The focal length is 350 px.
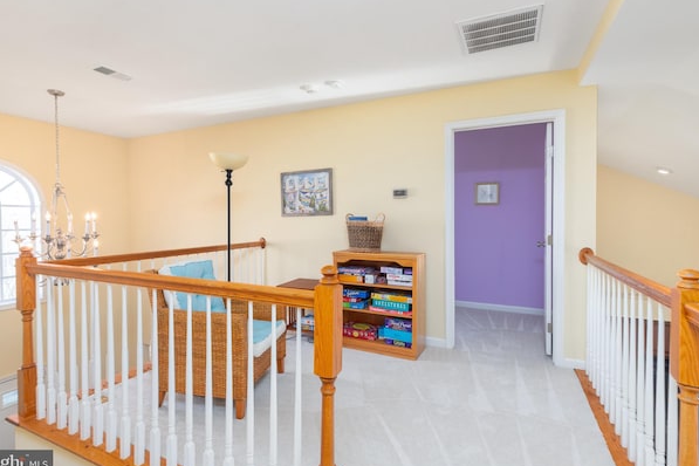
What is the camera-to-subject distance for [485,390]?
2473mm

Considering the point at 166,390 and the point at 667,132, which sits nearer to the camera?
the point at 166,390

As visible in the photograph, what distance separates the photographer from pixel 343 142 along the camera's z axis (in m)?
3.67

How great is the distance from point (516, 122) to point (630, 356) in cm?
198

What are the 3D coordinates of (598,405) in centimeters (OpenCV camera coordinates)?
(156, 108, 223)

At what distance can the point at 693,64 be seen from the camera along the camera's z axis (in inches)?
84.9

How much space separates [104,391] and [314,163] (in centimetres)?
269

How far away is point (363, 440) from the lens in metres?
1.95

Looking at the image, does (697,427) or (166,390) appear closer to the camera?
(697,427)

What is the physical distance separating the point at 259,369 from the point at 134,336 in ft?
11.7

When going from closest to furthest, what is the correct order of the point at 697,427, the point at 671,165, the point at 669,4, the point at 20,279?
the point at 697,427, the point at 669,4, the point at 20,279, the point at 671,165

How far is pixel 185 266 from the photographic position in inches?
104

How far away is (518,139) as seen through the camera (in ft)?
14.4

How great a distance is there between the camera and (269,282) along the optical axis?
417cm

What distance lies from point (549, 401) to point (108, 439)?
2.58 metres

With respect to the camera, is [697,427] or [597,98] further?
[597,98]

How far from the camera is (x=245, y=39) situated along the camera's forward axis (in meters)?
2.39

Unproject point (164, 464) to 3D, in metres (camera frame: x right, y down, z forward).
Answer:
(-0.90, 1.12, 1.72)

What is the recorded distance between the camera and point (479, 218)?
15.3ft

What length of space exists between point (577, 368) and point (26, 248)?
13.1 ft

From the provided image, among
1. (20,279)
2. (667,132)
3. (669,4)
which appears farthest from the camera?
(667,132)

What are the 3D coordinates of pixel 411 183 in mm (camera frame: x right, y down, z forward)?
(599, -483, 3385)

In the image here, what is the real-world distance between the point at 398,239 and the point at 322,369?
2.21 metres
